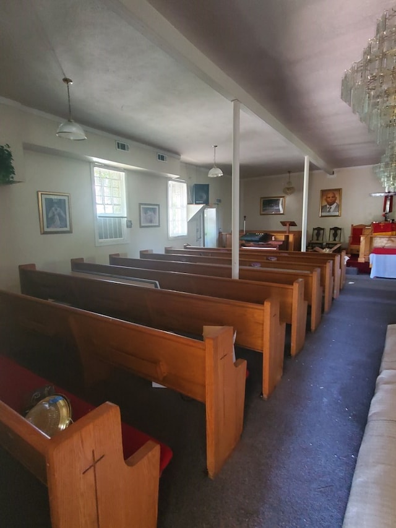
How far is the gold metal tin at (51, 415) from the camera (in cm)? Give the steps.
Opposite edges: (36, 428), (66, 398)
True span ≈ 15.5 cm
Span in pixels = √((66 - 36)² + (428 - 398)²) = 42 px
Focal length ≈ 280 px
Distance from the camera = focal length × true span / span in pixels = 280 × 15.5 / 42 = 103.3 cm
